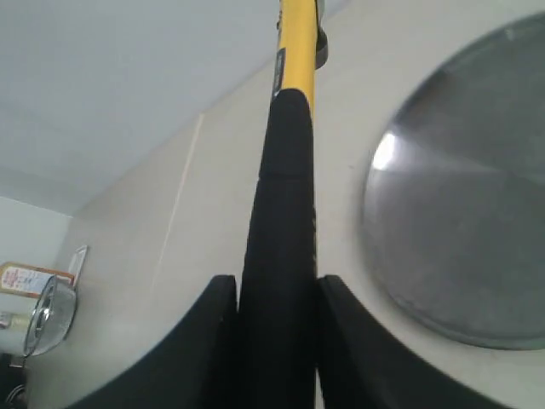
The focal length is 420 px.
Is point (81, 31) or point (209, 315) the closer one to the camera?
point (209, 315)

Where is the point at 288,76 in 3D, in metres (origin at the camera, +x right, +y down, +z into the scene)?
(0.006, -0.042, 0.158)

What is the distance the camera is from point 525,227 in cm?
23.5

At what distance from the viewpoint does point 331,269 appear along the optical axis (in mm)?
359

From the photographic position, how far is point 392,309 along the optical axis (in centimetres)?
29.0

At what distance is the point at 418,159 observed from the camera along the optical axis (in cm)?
31.2

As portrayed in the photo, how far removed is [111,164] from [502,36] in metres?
1.035

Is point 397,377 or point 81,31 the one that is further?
point 81,31

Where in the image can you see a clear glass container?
(44, 318)

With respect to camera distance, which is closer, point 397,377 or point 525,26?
point 397,377

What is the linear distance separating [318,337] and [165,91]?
741 millimetres

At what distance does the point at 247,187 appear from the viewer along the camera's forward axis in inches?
21.76

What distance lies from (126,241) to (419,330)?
817 millimetres

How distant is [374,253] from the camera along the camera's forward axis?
0.306m

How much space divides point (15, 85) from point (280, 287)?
3.075ft

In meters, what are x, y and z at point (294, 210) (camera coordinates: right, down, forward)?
(0.007, 0.006, 0.119)

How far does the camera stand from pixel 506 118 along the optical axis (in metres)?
0.269

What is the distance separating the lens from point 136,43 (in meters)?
0.678
